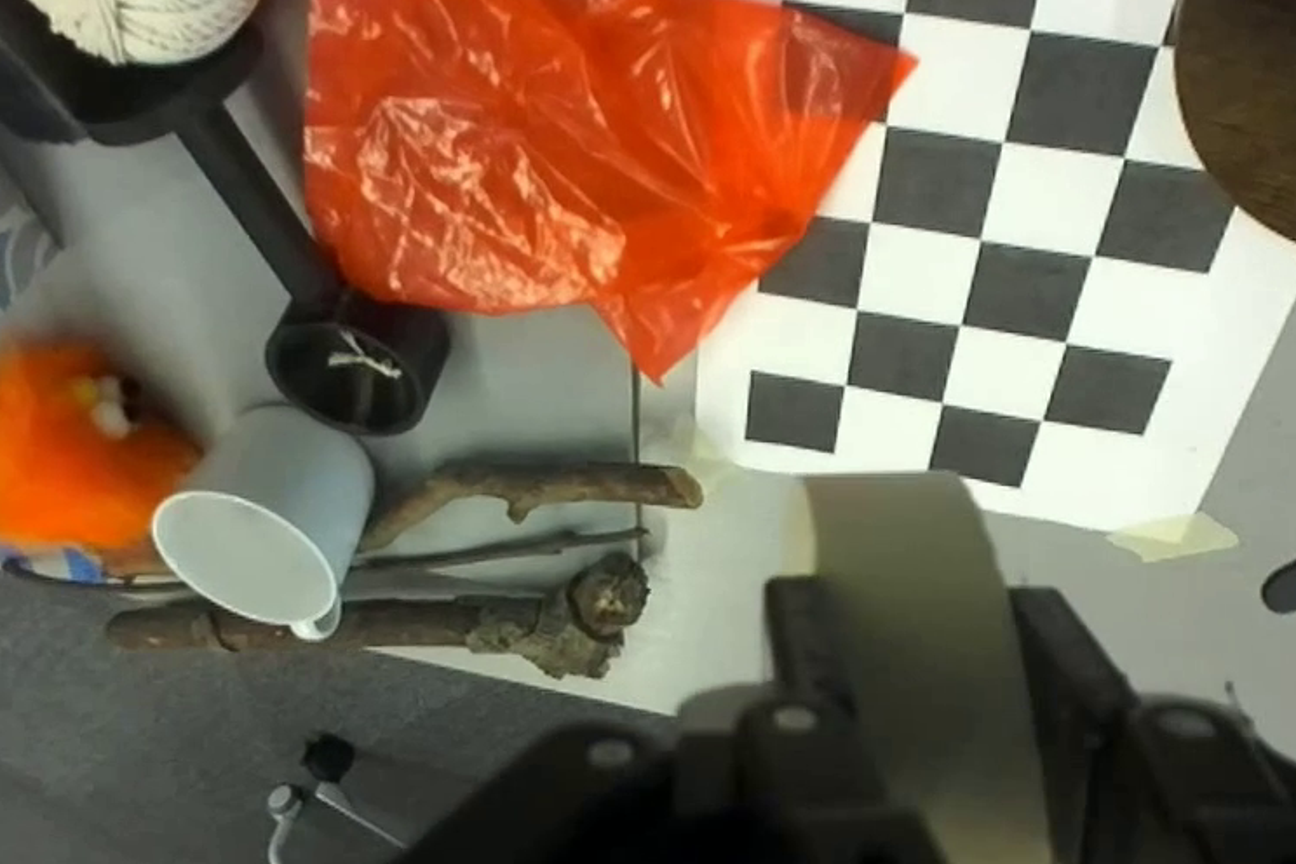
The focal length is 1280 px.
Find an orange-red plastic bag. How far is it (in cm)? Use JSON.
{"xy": [577, 128], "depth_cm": 44.4}
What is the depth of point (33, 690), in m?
2.55
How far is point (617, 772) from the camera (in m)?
0.12
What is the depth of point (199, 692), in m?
2.40
